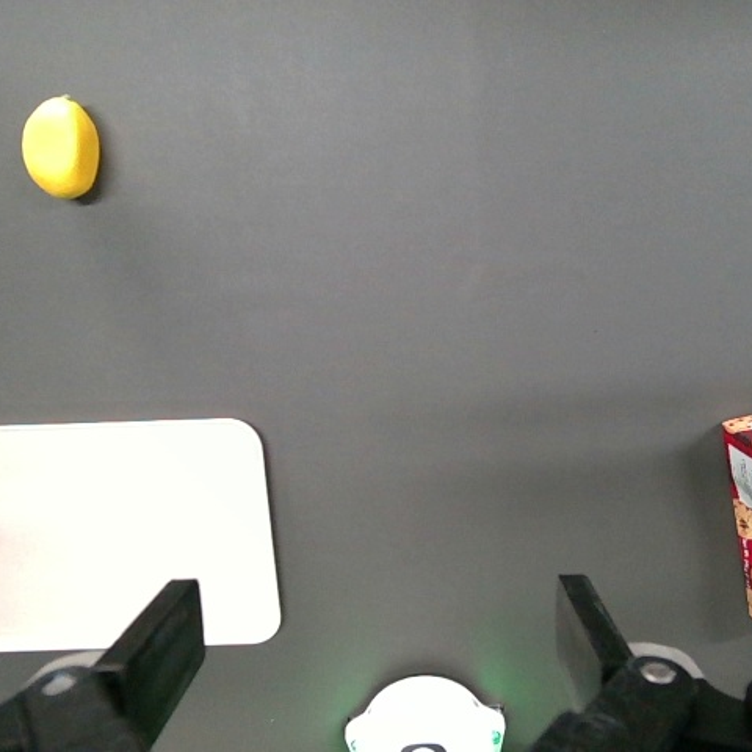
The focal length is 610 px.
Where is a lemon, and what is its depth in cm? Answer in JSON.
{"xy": [61, 146], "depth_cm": 52.3}
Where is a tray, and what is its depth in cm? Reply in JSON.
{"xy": [85, 525], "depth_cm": 64.0}
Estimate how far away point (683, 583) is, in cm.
65.8
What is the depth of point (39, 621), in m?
0.666
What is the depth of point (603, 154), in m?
0.554
